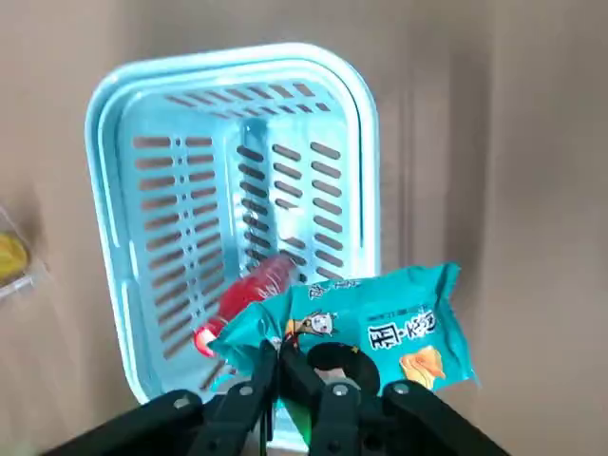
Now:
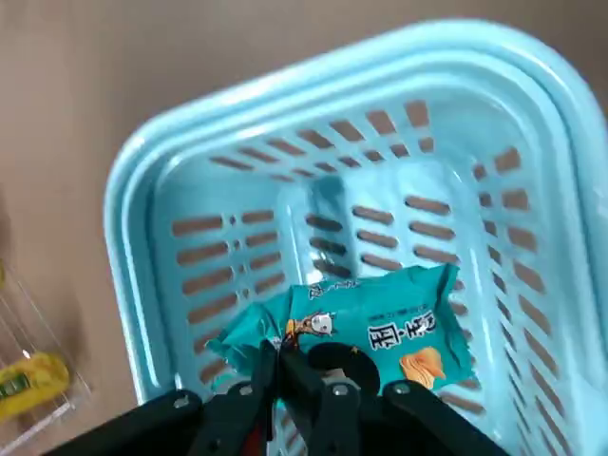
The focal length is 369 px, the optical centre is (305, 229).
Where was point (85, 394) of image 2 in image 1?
[41, 273]
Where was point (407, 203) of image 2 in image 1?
[311, 147]
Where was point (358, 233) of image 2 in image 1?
[275, 164]
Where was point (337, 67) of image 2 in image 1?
[247, 58]
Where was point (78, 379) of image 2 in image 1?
[35, 261]
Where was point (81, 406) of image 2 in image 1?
[38, 283]
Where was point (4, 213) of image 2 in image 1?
out of view
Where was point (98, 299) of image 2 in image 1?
[55, 195]
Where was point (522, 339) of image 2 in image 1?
hidden
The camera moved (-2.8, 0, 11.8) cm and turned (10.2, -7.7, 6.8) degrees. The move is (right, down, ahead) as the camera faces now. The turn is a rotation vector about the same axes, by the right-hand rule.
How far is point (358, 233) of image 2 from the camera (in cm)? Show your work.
Same point in image 1: (275, 164)
Lens distortion: small
With the camera's turn undone = (275, 164) rotated by (-10.2, 7.7, -6.8) degrees = (321, 231)
Shift in x = 321 − 358 = -37 px
Pixels from centre = 321 − 305 = 16 px
Depth = (focal length × move right − pixels from centre × move ahead) / shift = (369 × (-2.8) − 16 × 11.8) / (-37) = (-1033.2 − 188.8) / (-37) = -1222 / (-37) = 33.0 cm
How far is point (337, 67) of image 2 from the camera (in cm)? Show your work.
Same point in image 1: (247, 58)
Lens distortion: small
With the camera's turn undone = (247, 58) rotated by (-10.2, 7.7, -6.8) degrees = (284, 139)
Shift in y = 139 − 67 = 72 px
Pixels from centre = 139 − 229 = -90 px
Depth = (focal length × move down − pixels from centre × move ahead) / shift = (369 × 0 − (-90) × 11.8) / 72 = (0 − (-1062)) / 72 = 1062 / 72 = 14.8 cm
